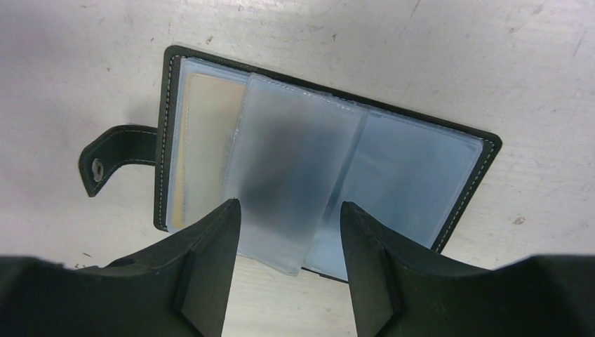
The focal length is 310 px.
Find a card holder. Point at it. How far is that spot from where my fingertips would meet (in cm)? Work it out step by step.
Where the fingertips would meet: at (288, 205), depth ~ 14.9 cm
Card holder: at (273, 140), depth ~ 14.3 cm
Ahead = object depth - fingertip depth = 14.3 - 14.9 = -0.6 cm
Right of the fingertips ~ -0.7 cm
Down from the fingertips ~ -3.1 cm
Straight-line distance = sqrt(ahead**2 + right**2 + down**2) = sqrt((-0.6)**2 + (-0.7)**2 + (-3.1)**2) = 3.2 cm
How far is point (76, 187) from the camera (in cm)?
17.3
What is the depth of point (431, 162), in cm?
14.1
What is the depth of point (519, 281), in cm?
3.7
